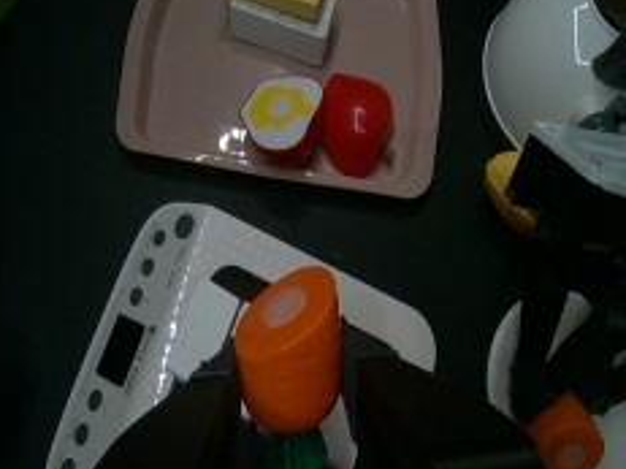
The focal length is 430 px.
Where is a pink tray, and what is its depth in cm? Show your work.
Position in the image: (185, 79)
Endpoints: (129, 39), (440, 87)
Span in pixels = √((440 − 129)² + (87 − 39)²) = 315 px
Physical span ≈ 22.8 cm
Depth = focal length × physical span ÷ span in pixels = 430 × 22.8 ÷ 315 = 31.1 cm
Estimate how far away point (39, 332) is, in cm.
25.9
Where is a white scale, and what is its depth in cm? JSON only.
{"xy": [163, 315], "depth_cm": 22.7}
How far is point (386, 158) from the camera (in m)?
0.290
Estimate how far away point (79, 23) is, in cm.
32.8
